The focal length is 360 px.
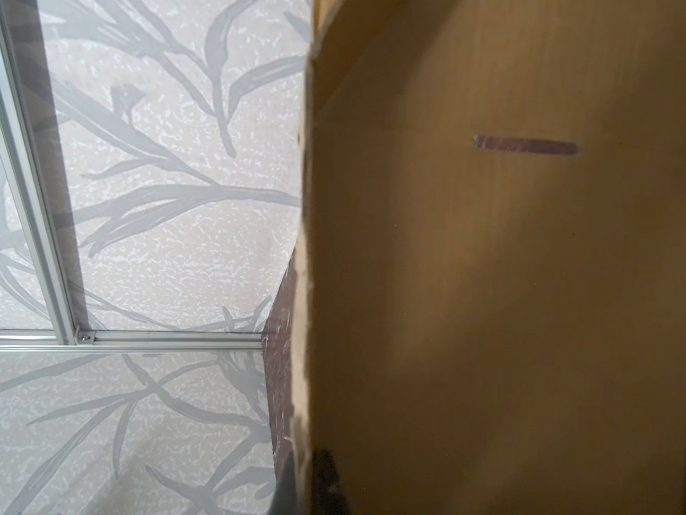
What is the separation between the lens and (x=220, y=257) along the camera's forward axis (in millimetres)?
645

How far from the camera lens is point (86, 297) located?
24.65 inches

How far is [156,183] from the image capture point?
50.9 centimetres

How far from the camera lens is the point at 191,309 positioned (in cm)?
72.8

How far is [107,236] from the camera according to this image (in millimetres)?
549

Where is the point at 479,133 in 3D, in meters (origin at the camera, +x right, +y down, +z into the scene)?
(0.048, -0.042, 0.137)

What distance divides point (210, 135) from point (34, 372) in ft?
1.882

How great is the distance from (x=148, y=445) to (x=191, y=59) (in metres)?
0.629

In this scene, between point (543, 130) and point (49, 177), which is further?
point (49, 177)

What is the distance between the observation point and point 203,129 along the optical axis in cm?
47.3

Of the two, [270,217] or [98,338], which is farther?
[98,338]

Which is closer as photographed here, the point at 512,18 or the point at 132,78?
the point at 512,18

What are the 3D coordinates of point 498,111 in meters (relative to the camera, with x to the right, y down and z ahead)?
(0.055, -0.050, 0.138)

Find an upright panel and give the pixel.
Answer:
(524, 272)

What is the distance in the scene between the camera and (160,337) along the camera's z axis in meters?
0.747

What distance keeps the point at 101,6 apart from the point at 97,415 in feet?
2.092

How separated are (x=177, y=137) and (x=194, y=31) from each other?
0.131 m

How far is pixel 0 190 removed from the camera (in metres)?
0.451
